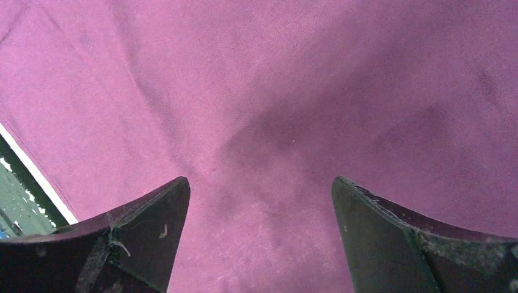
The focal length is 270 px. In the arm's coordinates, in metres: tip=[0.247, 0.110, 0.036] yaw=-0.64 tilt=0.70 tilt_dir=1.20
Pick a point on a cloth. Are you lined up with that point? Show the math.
Cloth: at (258, 97)
Where the gripper would land if lowered vertically: (270, 167)
Offset right in the image ≈ -0.009 m
Offset up in the image ≈ 0.047 m
Image right, in the arm's axes = (cos(yaw), sin(yaw)) = (cos(-0.64), sin(-0.64)) = (0.802, -0.597)
Image up, in the arm's axes = (-sin(yaw), cos(yaw)) = (0.597, 0.802)
Move = offset right × image right + offset up × image up = -0.009 × (0.802, -0.597) + 0.047 × (0.597, 0.802) = (0.021, 0.043) m
Target = tip + move = (0.247, 0.110) + (0.021, 0.043) = (0.268, 0.153) m
Distance to move = √(0.021² + 0.043²) = 0.048 m
Lined up (within 0.02 m)? 0.048 ≥ 0.02, so no
